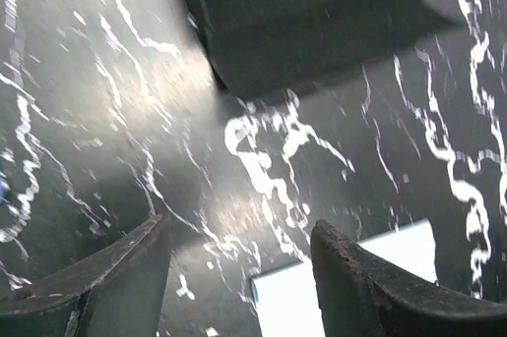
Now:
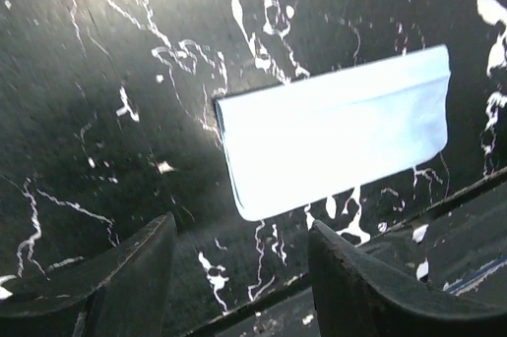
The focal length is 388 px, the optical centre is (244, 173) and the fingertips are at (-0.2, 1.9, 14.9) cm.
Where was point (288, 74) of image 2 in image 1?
[307, 254]
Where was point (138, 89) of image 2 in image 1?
[194, 275]
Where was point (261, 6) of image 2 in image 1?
[285, 208]
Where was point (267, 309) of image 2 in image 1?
out of view
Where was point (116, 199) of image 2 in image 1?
out of view
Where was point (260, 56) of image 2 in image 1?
[285, 243]
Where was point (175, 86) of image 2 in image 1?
[221, 271]
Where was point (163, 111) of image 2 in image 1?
[212, 289]
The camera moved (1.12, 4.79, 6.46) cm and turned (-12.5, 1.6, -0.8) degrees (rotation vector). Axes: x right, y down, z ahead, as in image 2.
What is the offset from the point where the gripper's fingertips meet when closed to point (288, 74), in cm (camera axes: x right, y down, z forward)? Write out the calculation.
Same point in image 1: (307, 254)
Lens distortion: small
Corrected for the turn = (307, 254) rotated by (12.5, -1.6, 0.8) degrees = (294, 169)
Disparity in y = 169 - 74 = 95 px
Pixels from centre = 169 - 173 = -4 px
Depth = (focal length * move down - pixels from centre * move ahead) / disparity = (388 * 4.79 - (-4) * 6.46) / 95 = (1858.52 - (-25.84)) / 95 = 1884.36 / 95 = 19.8 cm
Right of the camera = (x - centre x) * depth / focal length = (288 - 244) * 19.8 / 388 = 2.2 cm
Down from the camera = (y - centre y) * depth / focal length = (74 - 173) * 19.8 / 388 = -5.1 cm
Offset = (right, down, depth) - fingertips = (2.2, -5.1, 19.8) - (-0.2, 1.9, 14.9) = (2.4, -7.0, 4.9) cm
Between the fingers? no
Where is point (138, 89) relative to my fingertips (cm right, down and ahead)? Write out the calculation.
Same point in image 1: (194, 275)
Lens distortion: small
Corrected for the turn = (194, 275) rotated by (12.5, -1.6, 0.8) degrees = (184, 188)
Disparity in y = 188 - 89 = 99 px
Pixels from centre = 188 - 173 = 15 px
Depth = (focal length * move down - pixels from centre * move ahead) / disparity = (388 * 4.79 - 15 * 6.46) / 99 = (1858.52 - 96.9) / 99 = 1761.62 / 99 = 17.8 cm
Right of the camera = (x - centre x) * depth / focal length = (138 - 244) * 17.8 / 388 = -4.9 cm
Down from the camera = (y - centre y) * depth / focal length = (89 - 173) * 17.8 / 388 = -3.9 cm
Offset = (right, down, depth) - fingertips = (-4.9, -3.9, 17.8) - (-0.2, 1.9, 14.9) = (-4.7, -5.8, 2.9) cm
Between the fingers? no
